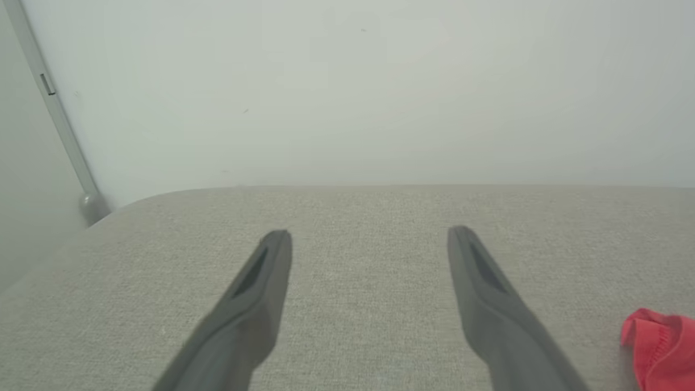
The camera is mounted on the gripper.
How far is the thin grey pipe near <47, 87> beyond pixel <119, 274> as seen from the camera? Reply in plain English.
14.2 inches.
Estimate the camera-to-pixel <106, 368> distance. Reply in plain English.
Depth: 10.5 inches.
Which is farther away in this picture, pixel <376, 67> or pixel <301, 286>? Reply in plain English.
pixel <376, 67>
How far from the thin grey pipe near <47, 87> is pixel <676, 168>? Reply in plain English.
Straight line: 42.5 inches.
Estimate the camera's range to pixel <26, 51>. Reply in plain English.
Maybe 26.9 inches.
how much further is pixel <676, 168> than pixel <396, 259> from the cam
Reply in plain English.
10.5 inches, approximately.
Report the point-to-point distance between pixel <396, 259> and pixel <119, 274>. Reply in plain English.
Around 9.6 inches.
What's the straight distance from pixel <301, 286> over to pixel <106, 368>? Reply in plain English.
Best guess: 5.4 inches.
